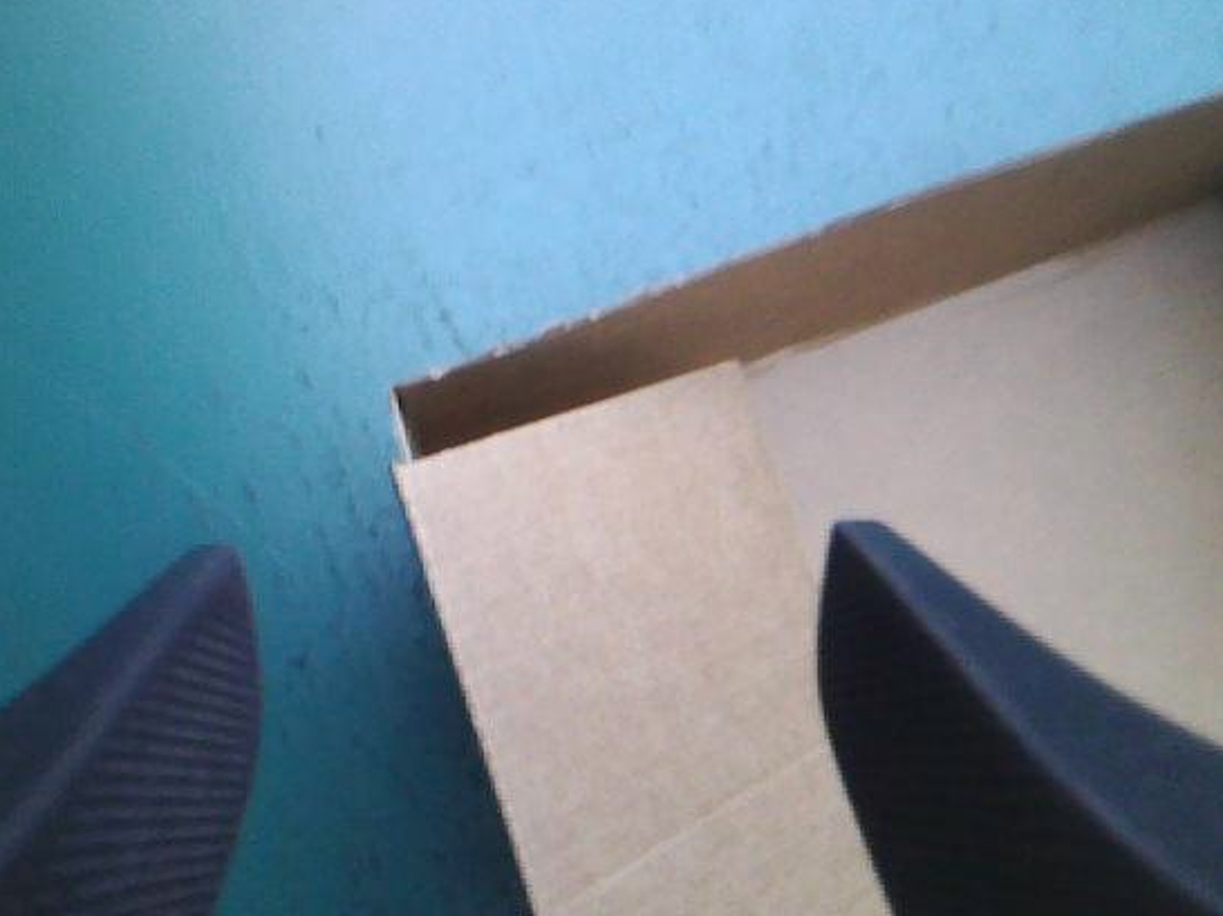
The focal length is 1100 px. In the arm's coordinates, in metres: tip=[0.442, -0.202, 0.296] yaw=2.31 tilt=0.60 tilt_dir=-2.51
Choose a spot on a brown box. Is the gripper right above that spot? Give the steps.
Brown box: pixel (993, 366)
Spot straight below the gripper: (496, 601)
Offset right in the picture ~ 0.156 m
Offset up in the picture ~ 0.065 m
Picture right, in the arm's axes = (cos(yaw), sin(yaw)) = (cos(2.31), sin(2.31)) = (-0.674, 0.739)
Picture up, in the arm's axes = (-sin(yaw), cos(yaw)) = (-0.739, -0.674)
Move = offset right * picture right + offset up * picture up = 0.156 * (-0.674, 0.739) + 0.065 * (-0.739, -0.674) = (-0.153, 0.071) m
New position = tip + move = (0.442, -0.202) + (-0.153, 0.071) = (0.289, -0.131) m
Length of the move = sqrt((-0.153)**2 + 0.071**2) = 0.169 m
Lined up (within 0.02 m)? 0.169 >= 0.02, so no
